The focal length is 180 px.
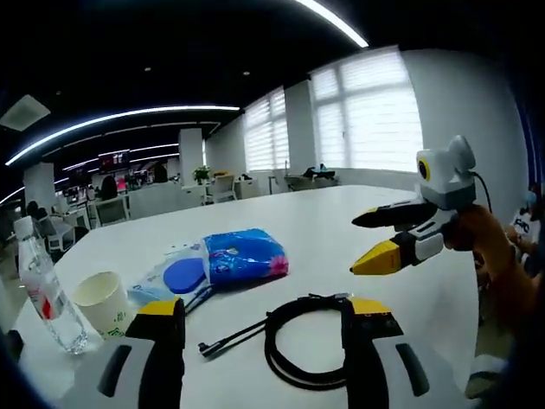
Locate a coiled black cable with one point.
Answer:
(301, 342)

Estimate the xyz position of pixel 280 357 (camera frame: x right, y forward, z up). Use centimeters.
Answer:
(0.9, 13.1, -14.7)

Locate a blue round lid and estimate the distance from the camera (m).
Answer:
(180,275), 0.269 m

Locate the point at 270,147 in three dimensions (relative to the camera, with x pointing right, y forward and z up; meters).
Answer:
(-0.046, 4.045, 1.300)

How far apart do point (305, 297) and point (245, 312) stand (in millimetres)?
83

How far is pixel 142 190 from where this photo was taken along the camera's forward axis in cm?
120.0

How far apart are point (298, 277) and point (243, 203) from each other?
0.775 metres

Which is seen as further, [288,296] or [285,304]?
[288,296]

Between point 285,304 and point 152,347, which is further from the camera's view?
point 285,304

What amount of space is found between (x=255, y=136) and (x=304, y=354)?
4.769 meters

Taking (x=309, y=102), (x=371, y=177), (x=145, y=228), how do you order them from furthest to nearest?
(x=309, y=102), (x=371, y=177), (x=145, y=228)

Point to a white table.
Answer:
[357, 213]

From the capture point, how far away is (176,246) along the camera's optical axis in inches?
17.08

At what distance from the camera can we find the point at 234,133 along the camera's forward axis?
546.6 cm

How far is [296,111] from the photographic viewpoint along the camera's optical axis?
124.21 inches

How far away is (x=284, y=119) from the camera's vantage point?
11.642 feet

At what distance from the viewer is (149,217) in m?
0.834

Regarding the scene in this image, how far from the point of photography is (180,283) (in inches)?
9.79

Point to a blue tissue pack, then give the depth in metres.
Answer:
(245, 254), 0.285 metres

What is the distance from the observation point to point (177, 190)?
142.8cm

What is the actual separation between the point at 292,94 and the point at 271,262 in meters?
3.678

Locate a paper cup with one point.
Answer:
[102,301]

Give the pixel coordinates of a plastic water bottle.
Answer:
[44,286]
